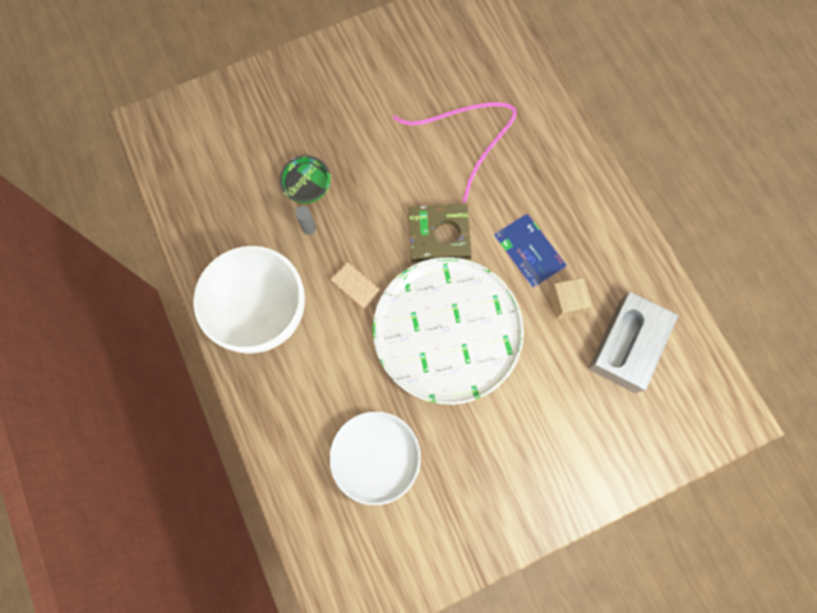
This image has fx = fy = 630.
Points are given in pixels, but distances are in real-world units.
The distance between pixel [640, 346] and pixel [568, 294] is 4 in.
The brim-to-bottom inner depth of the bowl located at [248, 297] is 2 in.
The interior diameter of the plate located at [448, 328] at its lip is 7 in.
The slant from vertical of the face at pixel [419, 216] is 90 deg.
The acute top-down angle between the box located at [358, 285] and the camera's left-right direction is 41 deg.
